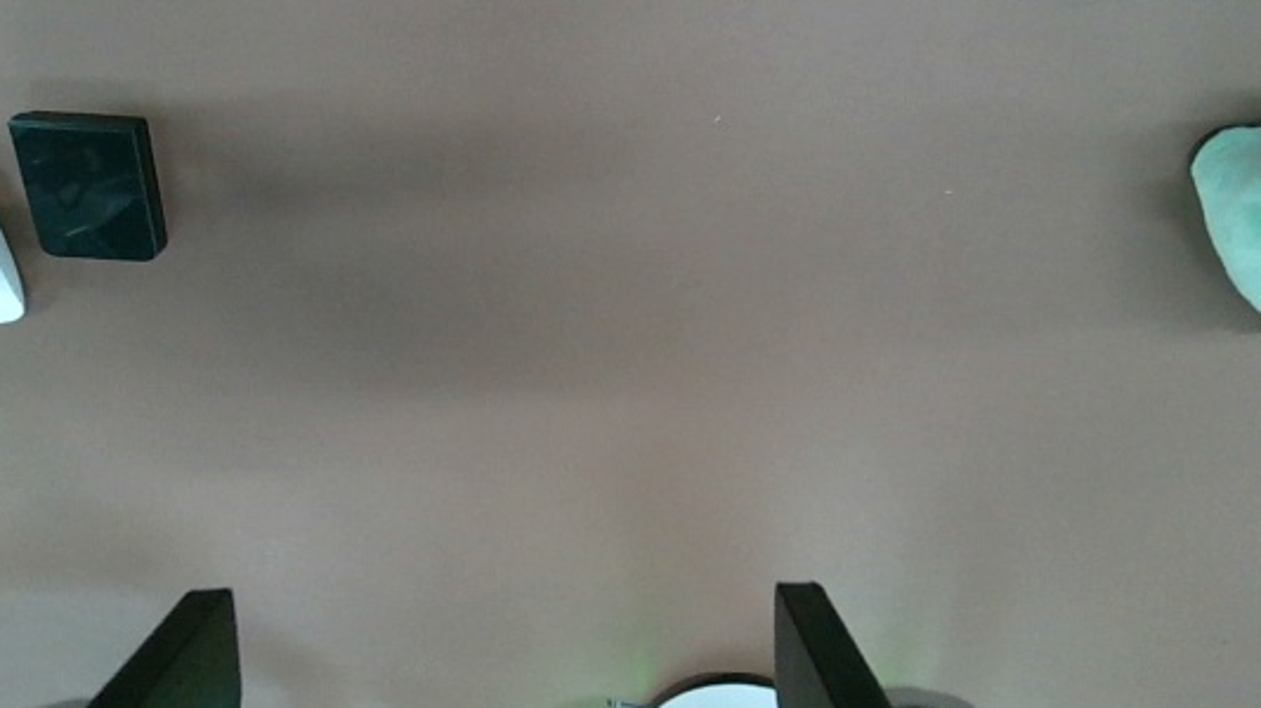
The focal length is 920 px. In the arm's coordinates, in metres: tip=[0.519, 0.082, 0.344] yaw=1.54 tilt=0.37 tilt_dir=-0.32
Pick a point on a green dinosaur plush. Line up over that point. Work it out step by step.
Green dinosaur plush: at (1252, 173)
Where the gripper would land: (613, 81)
Gap right in the image ≈ 0.302 m
Gap up in the image ≈ -0.026 m
Image right, in the arm's axes = (cos(yaw), sin(yaw)) = (cos(1.54), sin(1.54)) = (0.031, 1.000)
Image up, in the arm's axes = (-sin(yaw), cos(yaw)) = (-1.000, 0.031)
Move = gap right × image right + gap up × image up = 0.302 × (0.031, 1.000) + (-0.026) × (-1.000, 0.031) = (0.035, 0.301) m
Target = tip + move = (0.519, 0.082) + (0.035, 0.301) = (0.554, 0.383) m
Distance to move = √(0.035² + 0.301²) = 0.303 m
Lined up to begin with (within 0.02 m)? 0.303 ≥ 0.02, so no
